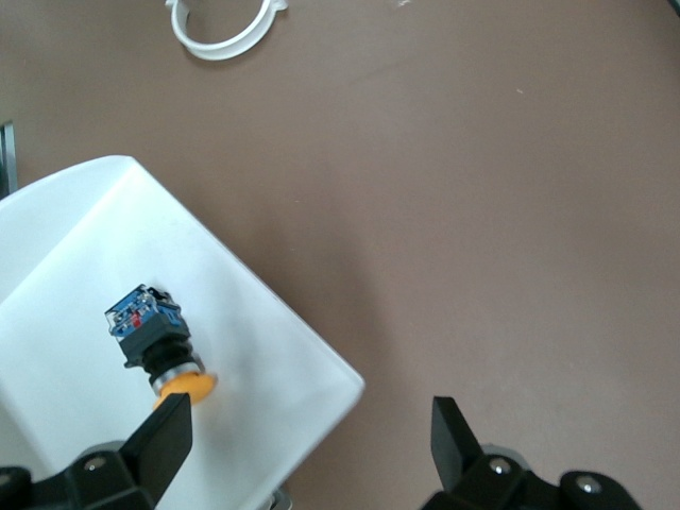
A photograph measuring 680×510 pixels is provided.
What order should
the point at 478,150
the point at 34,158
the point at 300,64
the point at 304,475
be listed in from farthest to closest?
1. the point at 34,158
2. the point at 300,64
3. the point at 478,150
4. the point at 304,475

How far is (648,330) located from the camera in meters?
0.407

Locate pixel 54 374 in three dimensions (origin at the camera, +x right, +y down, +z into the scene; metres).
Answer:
(-0.211, 0.087, 0.299)

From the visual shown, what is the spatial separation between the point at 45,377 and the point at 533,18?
0.637m

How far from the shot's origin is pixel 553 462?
1.304 feet

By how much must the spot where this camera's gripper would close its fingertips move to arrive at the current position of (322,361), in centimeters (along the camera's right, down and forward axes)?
(-0.2, 0.6, 9.4)

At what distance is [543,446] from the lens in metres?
0.402

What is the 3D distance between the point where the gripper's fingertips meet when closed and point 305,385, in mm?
97

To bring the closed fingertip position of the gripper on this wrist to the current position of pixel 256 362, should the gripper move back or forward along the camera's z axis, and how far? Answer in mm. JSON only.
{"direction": "forward", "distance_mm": 105}

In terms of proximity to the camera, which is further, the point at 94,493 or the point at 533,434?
the point at 533,434

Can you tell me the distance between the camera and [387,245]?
484 millimetres

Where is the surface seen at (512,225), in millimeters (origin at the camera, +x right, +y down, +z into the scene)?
(190, -35, 459)

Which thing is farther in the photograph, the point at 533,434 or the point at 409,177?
the point at 409,177

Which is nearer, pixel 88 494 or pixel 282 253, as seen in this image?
pixel 88 494

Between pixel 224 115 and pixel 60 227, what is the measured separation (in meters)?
0.321

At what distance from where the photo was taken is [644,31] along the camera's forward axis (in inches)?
18.77

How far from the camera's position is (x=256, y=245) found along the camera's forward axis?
1.706ft

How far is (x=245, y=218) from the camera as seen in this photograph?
0.533m

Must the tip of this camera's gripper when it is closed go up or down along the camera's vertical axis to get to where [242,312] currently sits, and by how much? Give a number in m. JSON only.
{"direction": "up", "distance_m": 0.022}

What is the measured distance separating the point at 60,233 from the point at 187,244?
10.9 centimetres

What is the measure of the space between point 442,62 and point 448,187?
172 mm

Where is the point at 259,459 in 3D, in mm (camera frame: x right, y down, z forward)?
(-52, 127, 255)

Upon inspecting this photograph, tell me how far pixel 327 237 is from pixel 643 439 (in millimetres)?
380

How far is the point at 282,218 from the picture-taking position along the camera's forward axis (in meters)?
0.522

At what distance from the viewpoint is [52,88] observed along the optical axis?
0.664 m

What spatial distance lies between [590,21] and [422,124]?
0.235 metres

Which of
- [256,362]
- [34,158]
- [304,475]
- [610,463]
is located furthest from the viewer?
[34,158]
